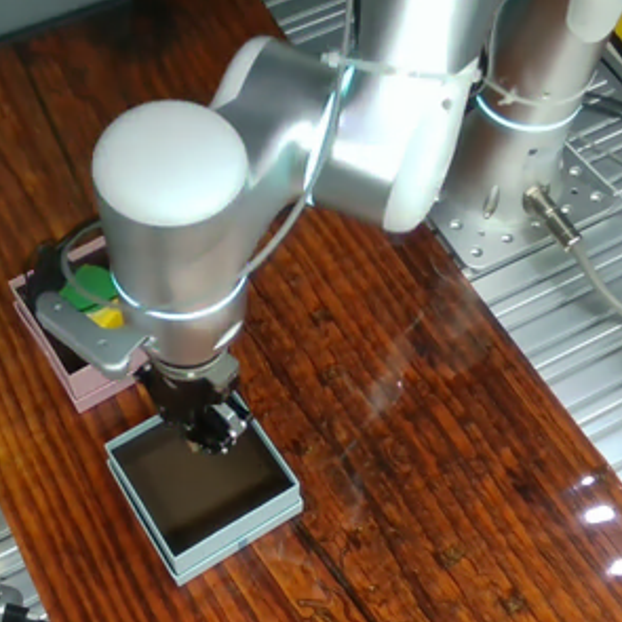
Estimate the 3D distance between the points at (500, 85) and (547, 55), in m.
0.071
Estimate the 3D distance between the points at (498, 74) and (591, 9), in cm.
14.0
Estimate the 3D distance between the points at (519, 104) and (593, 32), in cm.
11.4
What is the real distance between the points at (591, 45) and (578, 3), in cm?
8.3
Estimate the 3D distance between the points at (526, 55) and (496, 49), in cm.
4.0
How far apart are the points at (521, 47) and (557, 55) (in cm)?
3.7
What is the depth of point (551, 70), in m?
1.005
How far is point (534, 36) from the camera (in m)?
0.979
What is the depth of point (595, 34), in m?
0.972
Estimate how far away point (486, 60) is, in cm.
105.7
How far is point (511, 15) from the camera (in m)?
0.993
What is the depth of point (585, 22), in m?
0.940
